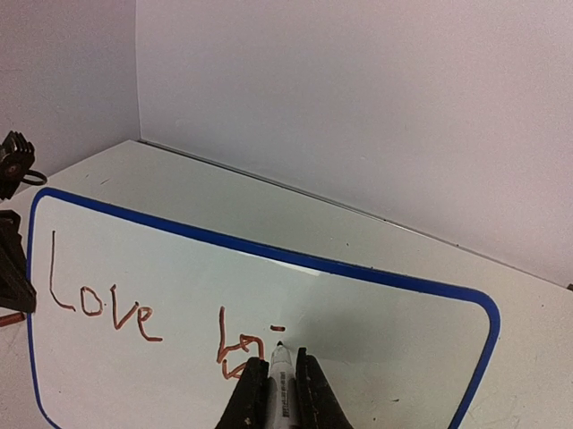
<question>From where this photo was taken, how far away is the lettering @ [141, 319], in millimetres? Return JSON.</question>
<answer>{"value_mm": 152}</answer>
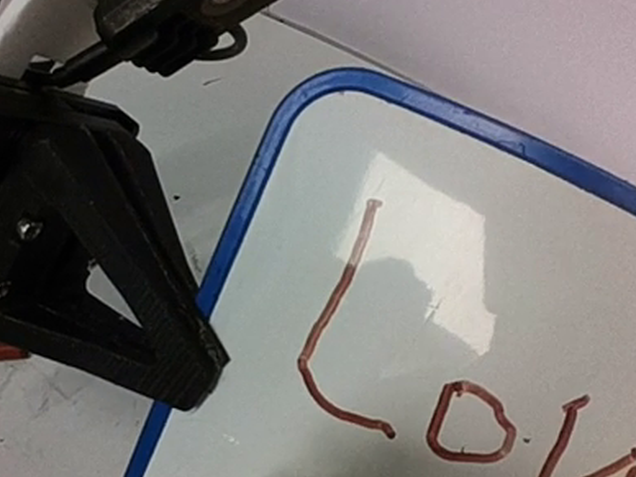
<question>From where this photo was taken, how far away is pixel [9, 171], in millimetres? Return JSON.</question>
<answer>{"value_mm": 128}</answer>
